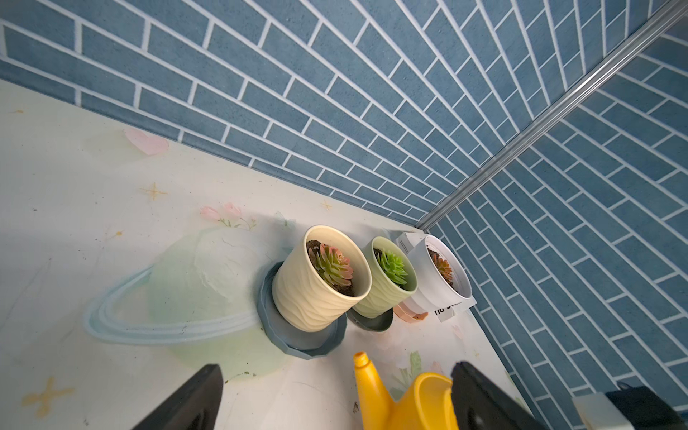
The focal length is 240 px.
- the desk at [92, 224] depth estimate (centimetres): 25.6
- the blue brick wall at [334, 93] depth (centimetres): 44.9
- the pale green pot at [380, 298] farther than the yellow watering can at [413, 402] by (centimetres): 14.2
- dist the spot at [615, 162] to the desk at [92, 224] (centimetres): 97.9
- the blue-grey saucer at [297, 340] z-depth (centimetres): 30.5
- depth order the spot at [395, 42] vs the cream pot at [316, 294] - farther: spot at [395, 42]
- camera range to the spot at [243, 185] (centimetres): 43.7
- depth offset the spot at [62, 21] relative to the spot at [366, 404] (centimetres): 4.3
